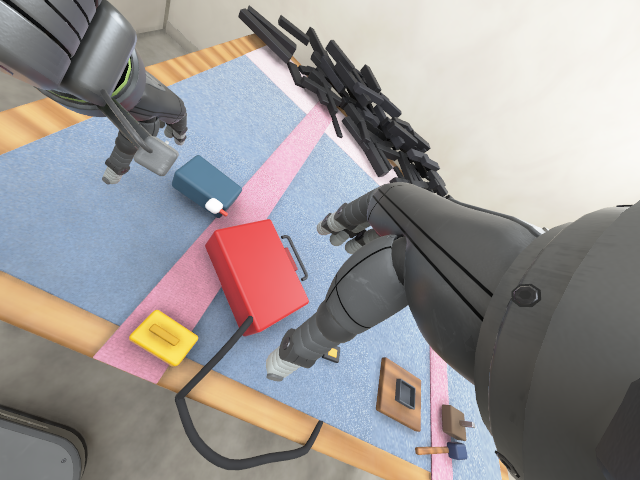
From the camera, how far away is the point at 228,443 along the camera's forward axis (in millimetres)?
986

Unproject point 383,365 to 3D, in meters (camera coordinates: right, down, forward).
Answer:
(0.184, 0.363, 0.688)

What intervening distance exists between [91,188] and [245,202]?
0.296 meters

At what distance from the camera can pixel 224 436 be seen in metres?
0.988

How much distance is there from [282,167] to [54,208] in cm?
52.8

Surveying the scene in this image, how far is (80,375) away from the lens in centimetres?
81.9

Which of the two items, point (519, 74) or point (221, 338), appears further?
point (519, 74)

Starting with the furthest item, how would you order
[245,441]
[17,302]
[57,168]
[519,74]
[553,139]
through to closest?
[553,139], [519,74], [245,441], [57,168], [17,302]

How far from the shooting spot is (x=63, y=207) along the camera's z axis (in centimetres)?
40.8

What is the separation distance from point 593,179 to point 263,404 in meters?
2.342

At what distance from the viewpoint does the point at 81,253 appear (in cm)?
39.8

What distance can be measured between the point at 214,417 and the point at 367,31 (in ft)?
6.942

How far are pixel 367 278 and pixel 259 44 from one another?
4.231ft

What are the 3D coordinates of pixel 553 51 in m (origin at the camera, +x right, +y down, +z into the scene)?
(1.206, -0.974, 1.227)

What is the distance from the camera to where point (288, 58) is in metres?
1.001

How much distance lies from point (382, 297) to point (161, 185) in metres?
0.595

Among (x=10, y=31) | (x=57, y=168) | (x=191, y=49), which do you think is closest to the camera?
(x=10, y=31)

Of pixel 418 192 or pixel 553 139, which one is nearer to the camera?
pixel 418 192

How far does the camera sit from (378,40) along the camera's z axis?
4.575 ft

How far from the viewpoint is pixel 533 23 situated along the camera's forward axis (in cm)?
118.0

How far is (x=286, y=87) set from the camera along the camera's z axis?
3.252 feet

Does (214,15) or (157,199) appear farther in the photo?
(214,15)

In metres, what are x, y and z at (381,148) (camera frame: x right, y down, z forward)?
(0.315, -0.469, 1.218)
